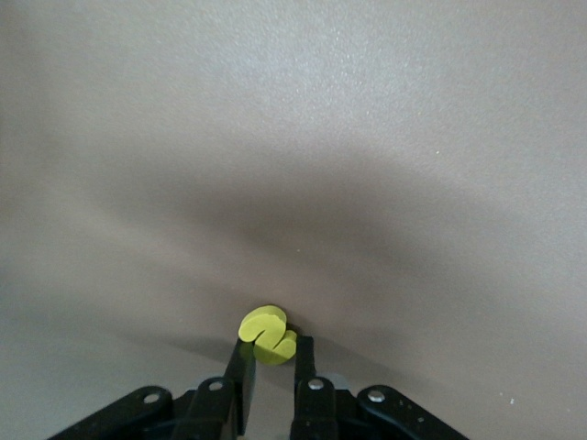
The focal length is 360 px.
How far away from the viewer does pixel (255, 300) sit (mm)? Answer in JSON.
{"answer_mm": 157}

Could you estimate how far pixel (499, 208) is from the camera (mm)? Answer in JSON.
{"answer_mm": 144}

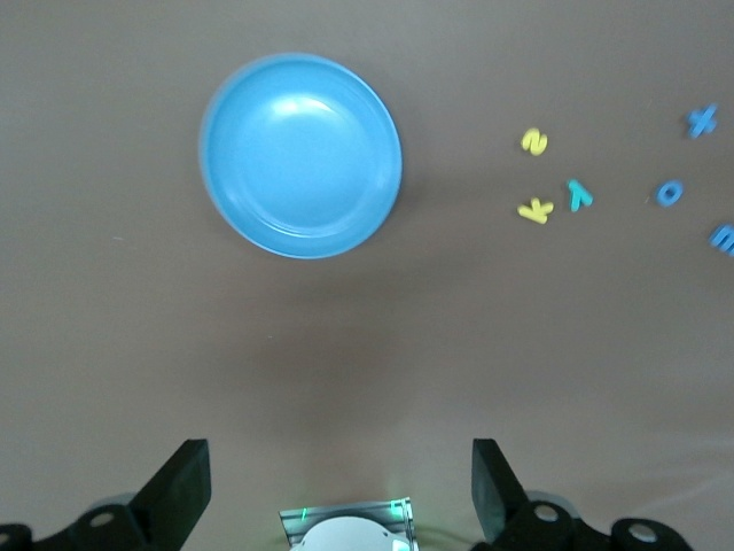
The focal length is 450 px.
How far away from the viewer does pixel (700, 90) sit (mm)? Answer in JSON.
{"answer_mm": 441}

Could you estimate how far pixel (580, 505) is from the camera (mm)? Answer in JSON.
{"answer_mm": 651}

